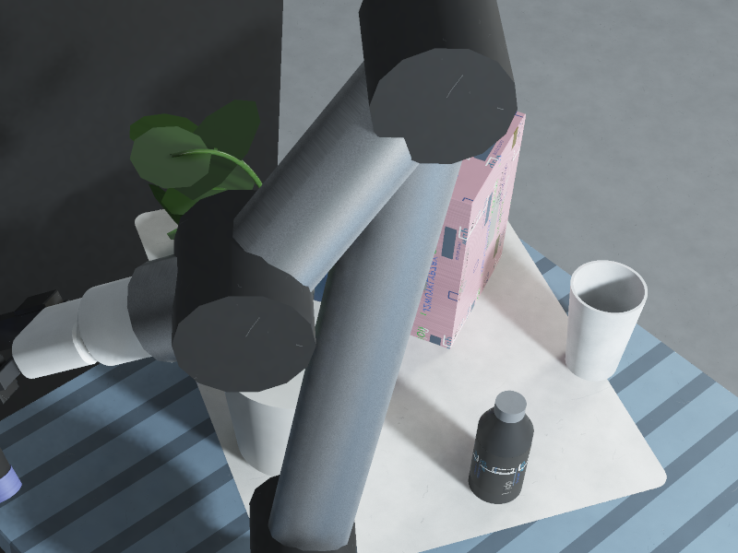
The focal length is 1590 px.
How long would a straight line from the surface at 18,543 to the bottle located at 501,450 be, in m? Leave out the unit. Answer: 0.47
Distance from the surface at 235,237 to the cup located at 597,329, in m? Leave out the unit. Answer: 0.69
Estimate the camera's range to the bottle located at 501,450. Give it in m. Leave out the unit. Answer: 1.52
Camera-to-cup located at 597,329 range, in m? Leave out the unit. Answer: 1.64
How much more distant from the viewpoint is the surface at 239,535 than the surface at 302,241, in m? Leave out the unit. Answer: 0.51
